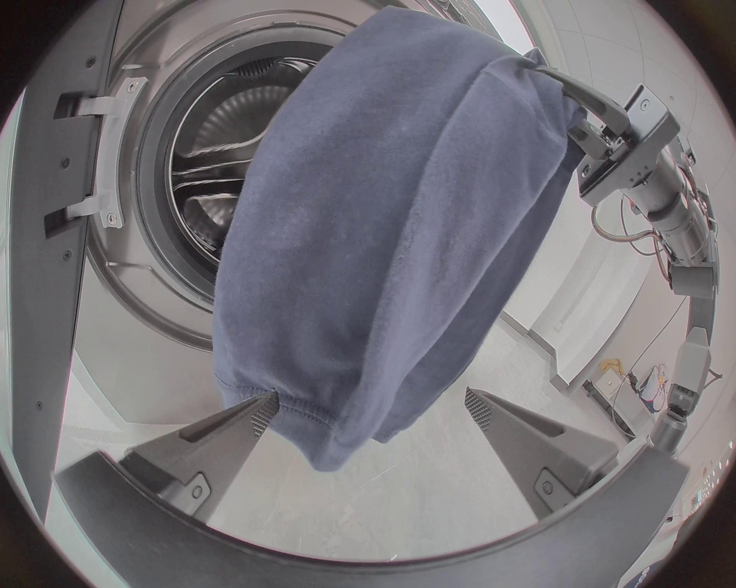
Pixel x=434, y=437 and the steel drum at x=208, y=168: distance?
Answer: It comes to 88.1cm.
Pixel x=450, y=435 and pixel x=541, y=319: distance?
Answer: It comes to 220.1cm.
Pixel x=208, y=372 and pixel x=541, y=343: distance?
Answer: It comes to 290.0cm.
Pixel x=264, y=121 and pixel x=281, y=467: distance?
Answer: It comes to 69.3cm.
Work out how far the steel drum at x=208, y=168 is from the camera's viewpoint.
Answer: Roughly 29.5cm from the viewpoint.
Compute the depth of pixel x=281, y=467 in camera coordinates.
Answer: 29.7cm or so.
